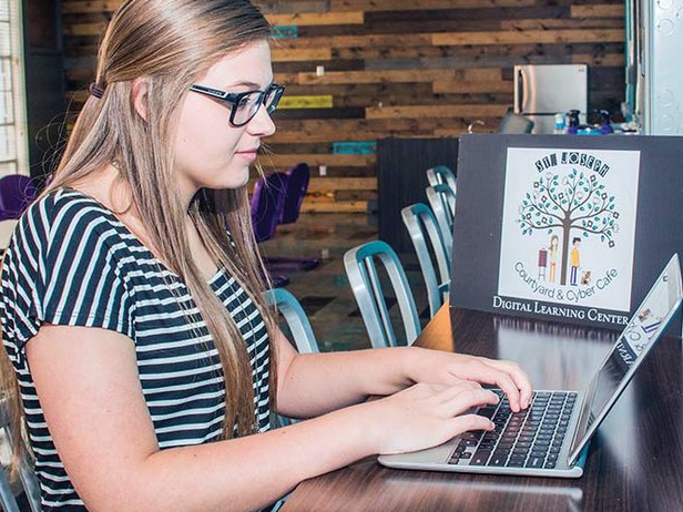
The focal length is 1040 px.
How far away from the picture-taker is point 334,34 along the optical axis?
10515 millimetres

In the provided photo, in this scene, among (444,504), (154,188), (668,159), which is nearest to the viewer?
(444,504)

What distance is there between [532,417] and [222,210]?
586 millimetres

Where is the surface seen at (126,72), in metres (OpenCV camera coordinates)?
(-0.29, -0.24, 1.38)

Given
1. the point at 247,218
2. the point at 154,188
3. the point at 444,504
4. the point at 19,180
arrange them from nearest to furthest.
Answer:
the point at 444,504 → the point at 154,188 → the point at 247,218 → the point at 19,180

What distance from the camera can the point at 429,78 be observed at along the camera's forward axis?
10.4 metres

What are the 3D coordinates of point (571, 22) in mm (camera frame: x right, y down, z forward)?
(2233, -2265, 10041)

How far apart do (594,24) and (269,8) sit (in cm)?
326

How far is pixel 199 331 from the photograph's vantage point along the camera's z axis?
1.40m

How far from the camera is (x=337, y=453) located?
49.1 inches

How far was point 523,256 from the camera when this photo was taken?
2192 millimetres

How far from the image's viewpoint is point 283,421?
1.98 meters

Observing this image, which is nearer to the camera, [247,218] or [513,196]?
[247,218]

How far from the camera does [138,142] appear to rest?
55.1 inches

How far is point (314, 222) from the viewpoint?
10.6 meters

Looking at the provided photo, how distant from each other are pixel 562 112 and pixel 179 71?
813cm

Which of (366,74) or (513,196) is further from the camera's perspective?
(366,74)

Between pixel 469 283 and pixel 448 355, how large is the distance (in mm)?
724

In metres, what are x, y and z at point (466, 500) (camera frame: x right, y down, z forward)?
(0.14, 0.27, 1.17)

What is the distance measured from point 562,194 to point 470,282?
0.28 meters

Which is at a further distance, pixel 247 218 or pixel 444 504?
pixel 247 218

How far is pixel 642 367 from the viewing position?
179cm

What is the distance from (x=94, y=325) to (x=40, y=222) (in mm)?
173
